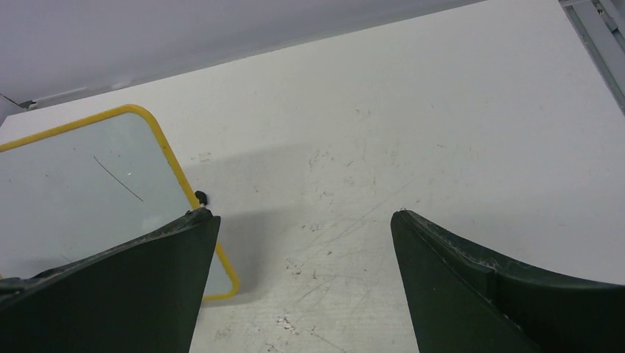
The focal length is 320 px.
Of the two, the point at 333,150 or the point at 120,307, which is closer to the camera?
the point at 120,307

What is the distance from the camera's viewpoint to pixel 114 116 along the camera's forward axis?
0.253 metres

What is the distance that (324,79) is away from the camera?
19.08 inches

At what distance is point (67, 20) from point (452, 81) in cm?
66.7

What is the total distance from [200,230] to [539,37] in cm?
48.0

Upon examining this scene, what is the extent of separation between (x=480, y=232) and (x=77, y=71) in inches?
32.07

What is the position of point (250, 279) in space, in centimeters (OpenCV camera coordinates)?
(-6.7, 11.8, 36.2)

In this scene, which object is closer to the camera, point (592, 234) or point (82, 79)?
point (592, 234)

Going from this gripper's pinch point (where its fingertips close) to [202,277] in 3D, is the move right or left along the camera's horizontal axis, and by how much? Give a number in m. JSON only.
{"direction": "left", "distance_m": 0.040}

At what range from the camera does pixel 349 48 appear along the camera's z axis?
1.648 ft

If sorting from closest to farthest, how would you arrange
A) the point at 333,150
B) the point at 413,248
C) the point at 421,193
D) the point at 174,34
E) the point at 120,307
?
the point at 120,307
the point at 413,248
the point at 421,193
the point at 333,150
the point at 174,34

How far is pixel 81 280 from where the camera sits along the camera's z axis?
0.065 meters

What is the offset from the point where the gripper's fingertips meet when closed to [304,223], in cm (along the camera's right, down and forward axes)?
(-0.4, 3.7, 22.8)

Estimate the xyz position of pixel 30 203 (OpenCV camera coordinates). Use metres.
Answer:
(-0.258, 0.025, 0.291)

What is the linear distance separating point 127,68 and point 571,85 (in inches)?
29.80

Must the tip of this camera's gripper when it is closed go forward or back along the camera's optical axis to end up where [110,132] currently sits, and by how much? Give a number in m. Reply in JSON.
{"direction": "forward", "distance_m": 0.108}

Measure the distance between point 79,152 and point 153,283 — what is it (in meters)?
0.237

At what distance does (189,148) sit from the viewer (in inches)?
19.74

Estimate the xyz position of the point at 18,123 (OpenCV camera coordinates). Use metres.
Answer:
(-0.668, -0.121, 0.724)

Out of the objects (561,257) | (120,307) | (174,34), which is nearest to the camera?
(120,307)

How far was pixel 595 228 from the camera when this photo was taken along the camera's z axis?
28.5 centimetres

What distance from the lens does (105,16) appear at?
562 mm

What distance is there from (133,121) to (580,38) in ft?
1.659

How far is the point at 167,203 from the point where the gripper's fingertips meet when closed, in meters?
0.178

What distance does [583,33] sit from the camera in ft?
1.330

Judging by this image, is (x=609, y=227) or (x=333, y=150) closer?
(x=609, y=227)

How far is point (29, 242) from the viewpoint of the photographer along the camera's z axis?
1.011 ft
